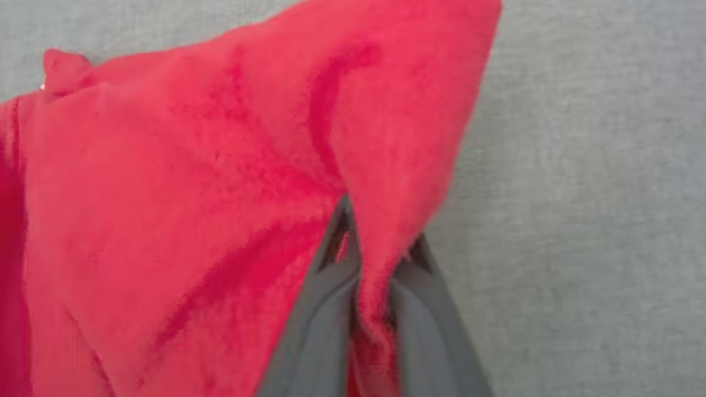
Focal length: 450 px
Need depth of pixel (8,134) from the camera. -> Its depth is about 0.196 m.
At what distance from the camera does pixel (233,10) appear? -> Around 0.207 m.
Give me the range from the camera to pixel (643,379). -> 0.151 m or so.
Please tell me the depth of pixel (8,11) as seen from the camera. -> Roughly 0.239 m from the viewpoint.
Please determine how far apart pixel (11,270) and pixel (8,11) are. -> About 0.149 m, straight-line.
